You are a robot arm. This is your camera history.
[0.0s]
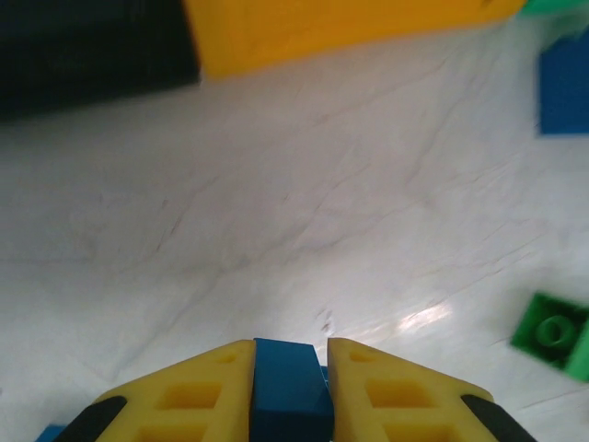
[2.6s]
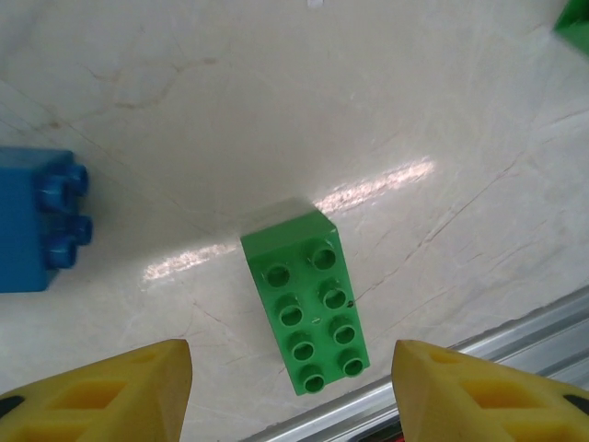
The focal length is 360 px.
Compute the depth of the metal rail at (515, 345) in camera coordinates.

~187 mm.

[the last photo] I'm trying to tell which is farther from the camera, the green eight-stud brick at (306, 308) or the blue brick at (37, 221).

The green eight-stud brick.

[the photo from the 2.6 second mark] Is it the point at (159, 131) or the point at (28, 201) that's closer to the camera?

The point at (28, 201).

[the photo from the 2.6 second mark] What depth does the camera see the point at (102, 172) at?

~114 mm.

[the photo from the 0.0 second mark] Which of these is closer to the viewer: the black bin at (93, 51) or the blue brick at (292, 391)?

The blue brick.

